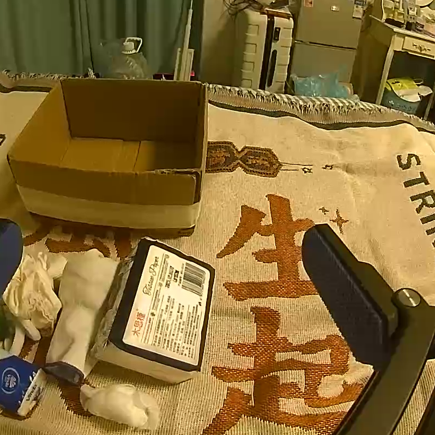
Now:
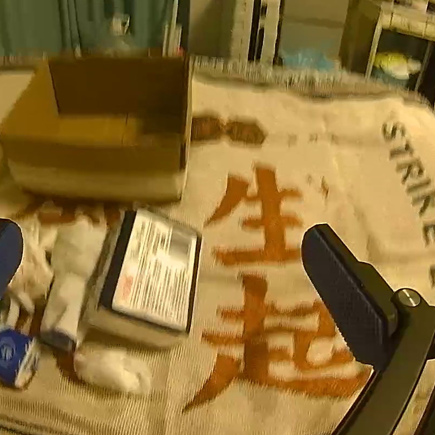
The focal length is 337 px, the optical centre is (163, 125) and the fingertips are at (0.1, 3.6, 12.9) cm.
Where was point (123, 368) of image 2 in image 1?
[131, 403]
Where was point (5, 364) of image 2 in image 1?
[9, 393]
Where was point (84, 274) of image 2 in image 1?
[94, 307]
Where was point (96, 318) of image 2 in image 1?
[105, 352]
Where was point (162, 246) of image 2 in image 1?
[175, 280]
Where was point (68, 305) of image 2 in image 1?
[76, 338]
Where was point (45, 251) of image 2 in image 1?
[53, 279]
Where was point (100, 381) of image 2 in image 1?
[106, 414]
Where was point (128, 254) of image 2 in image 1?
[140, 288]
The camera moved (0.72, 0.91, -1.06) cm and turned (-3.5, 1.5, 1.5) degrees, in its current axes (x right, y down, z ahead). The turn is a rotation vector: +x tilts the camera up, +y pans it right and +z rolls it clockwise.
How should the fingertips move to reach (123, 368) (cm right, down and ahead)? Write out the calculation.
In image 1: (131, 403)
Lens distortion: too large to triangulate
Depth by eye ≈ 21.1 cm
Right of the camera ≈ -3.1 cm
Down from the camera ≈ 19.0 cm
From the fingertips = (right, down, depth) - fingertips = (-3.1, 19.0, 21.1) - (0.1, 3.6, 12.9) = (-3.2, 15.4, 8.2) cm
Between the fingers? no
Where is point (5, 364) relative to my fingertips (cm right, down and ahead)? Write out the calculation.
In image 1: (9, 393)
Lens distortion: too large to triangulate
Depth by eye ≈ 21.6 cm
Right of the camera ≈ -13.9 cm
Down from the camera ≈ 21.0 cm
From the fingertips = (right, down, depth) - fingertips = (-13.9, 21.0, 21.6) - (0.1, 3.6, 12.9) = (-14.0, 17.4, 8.7) cm
Between the fingers? no
